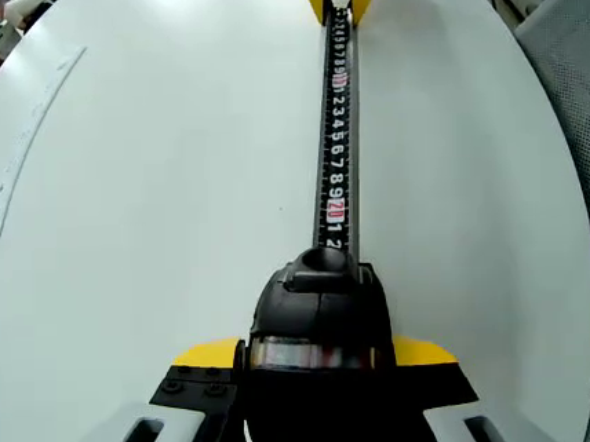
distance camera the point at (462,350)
roughly 13.3 cm

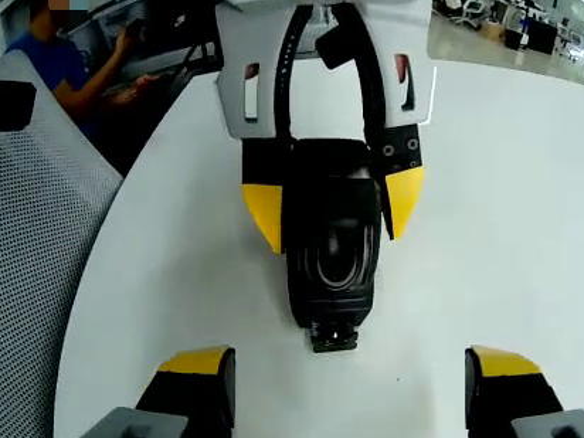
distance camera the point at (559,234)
roughly 17.9 cm

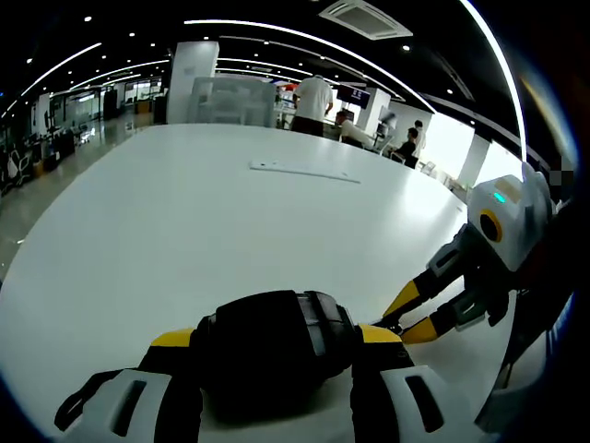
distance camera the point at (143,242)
roughly 17.6 cm

